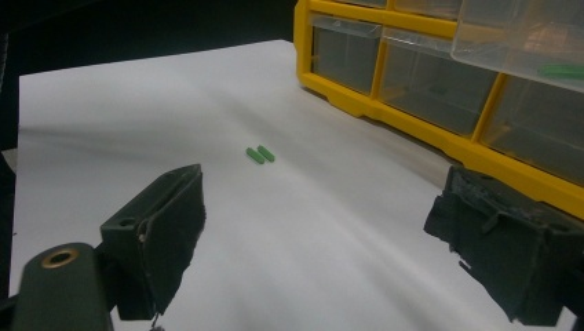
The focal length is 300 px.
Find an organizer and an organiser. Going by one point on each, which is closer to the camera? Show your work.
Organizer: pixel (484, 113), depth: about 25.7 cm
Organiser: pixel (434, 87), depth: about 29.1 cm
Compare the depths: 25.7 < 29.1
Answer: organizer
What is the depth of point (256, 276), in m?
0.186
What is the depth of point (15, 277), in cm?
18.4
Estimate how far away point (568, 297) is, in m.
0.065
